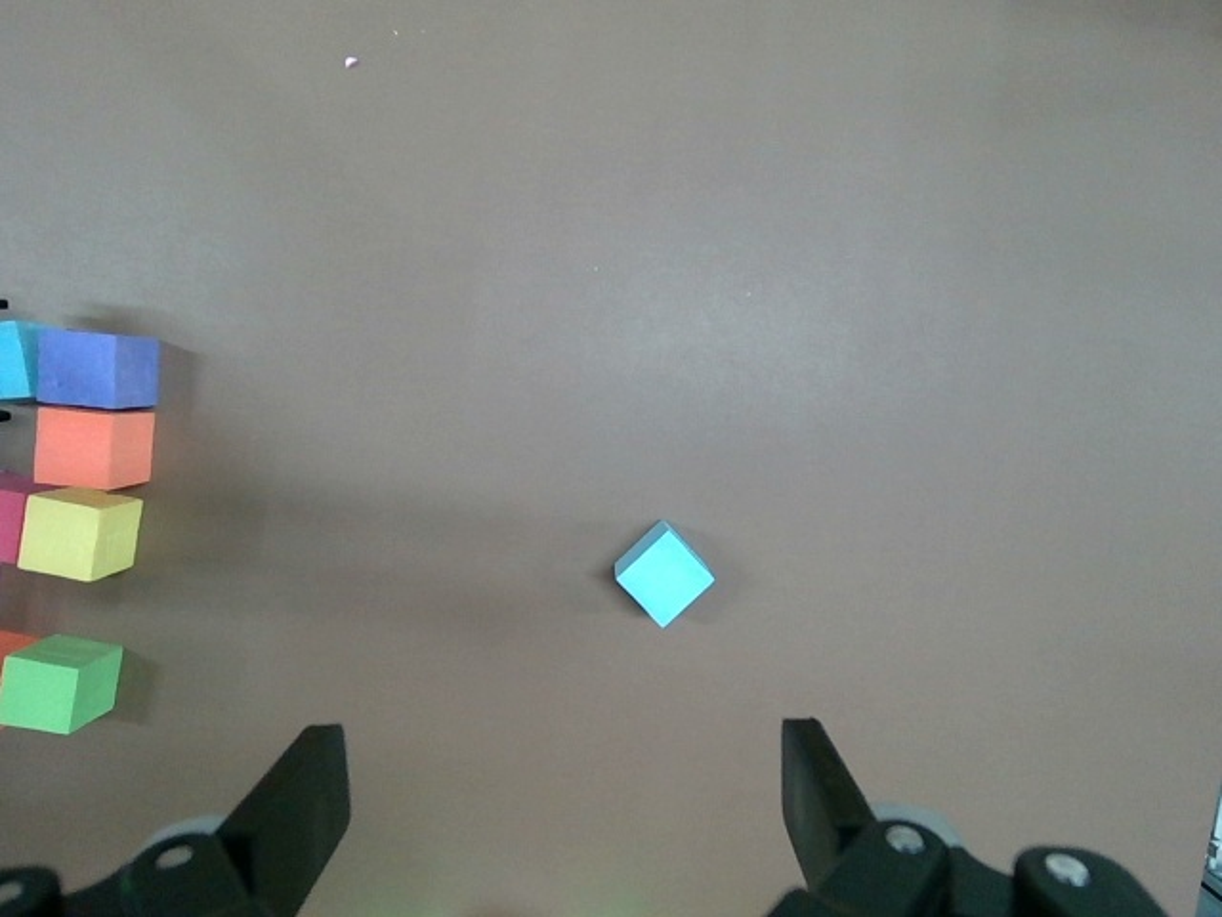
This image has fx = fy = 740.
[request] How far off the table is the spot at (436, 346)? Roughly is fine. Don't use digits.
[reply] Zero centimetres
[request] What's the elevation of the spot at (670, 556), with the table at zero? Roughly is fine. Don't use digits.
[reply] Six centimetres
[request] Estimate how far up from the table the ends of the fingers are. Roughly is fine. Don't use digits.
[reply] Fifty centimetres
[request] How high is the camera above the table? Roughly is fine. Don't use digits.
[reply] Sixty-six centimetres
